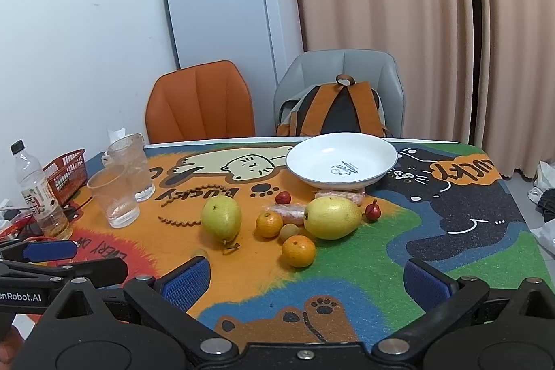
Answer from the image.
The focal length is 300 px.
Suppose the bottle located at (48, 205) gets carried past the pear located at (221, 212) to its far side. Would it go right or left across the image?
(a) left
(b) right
(b) right
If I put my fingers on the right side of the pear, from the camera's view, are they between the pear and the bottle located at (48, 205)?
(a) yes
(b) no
(b) no
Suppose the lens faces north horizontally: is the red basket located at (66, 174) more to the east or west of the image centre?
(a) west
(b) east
(a) west
